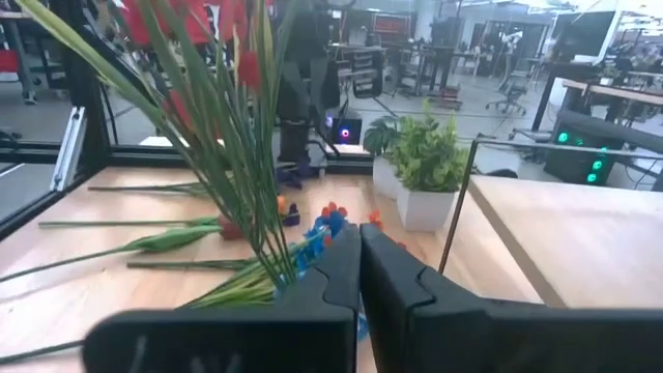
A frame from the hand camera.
Question: Work out how much farther pixel (500, 51) lies from the camera than pixel (209, 288) does. Measure in mm. Roughly is fine.
Answer: Roughly 3635 mm

Question: Work out how much farther pixel (64, 297) lies from the camera than pixel (203, 131) does. Measure in mm. Roughly is fine.
Answer: Roughly 168 mm

Question: Work out how much farther pixel (413, 30) lies from the camera than pixel (394, 136) does. Measure in mm. Roughly is fine.
Answer: Roughly 3579 mm

Question: what depth is pixel (656, 290) at
Measure in mm. Roughly is fine.
Answer: Roughly 166 mm

Question: Could you work out the distance between pixel (500, 51) and pixel (413, 30) in mm? Roughly is fine.
Answer: Roughly 1064 mm

Question: Measure how far pixel (394, 136) and pixel (209, 288) are from each other. Measure in mm. Roughly is fine.
Answer: Roughly 337 mm

Question: I want to know how far pixel (203, 131) is from pixel (64, 297). Measure in mm. Roughly is fine.
Answer: Roughly 295 mm

